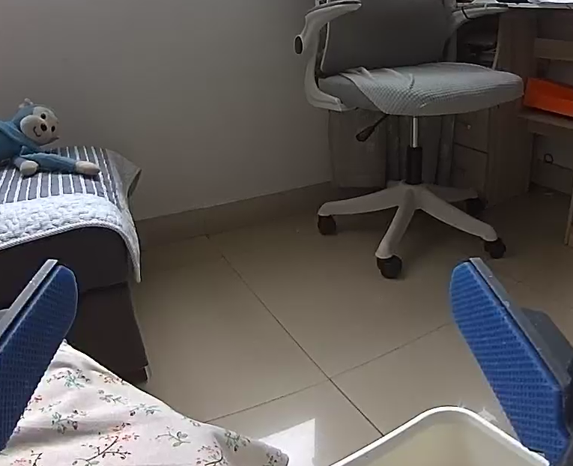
> what's the real distance the spot at pixel (291, 85) to the spot at pixel (278, 128)
(Unit: feet)
about 0.5 feet
> Along the viewing direction, how far away is the spot at pixel (291, 85) in feet?
about 4.7 feet
> How far from the camera would you say the spot at pixel (278, 128) is in feet?
about 4.9 feet
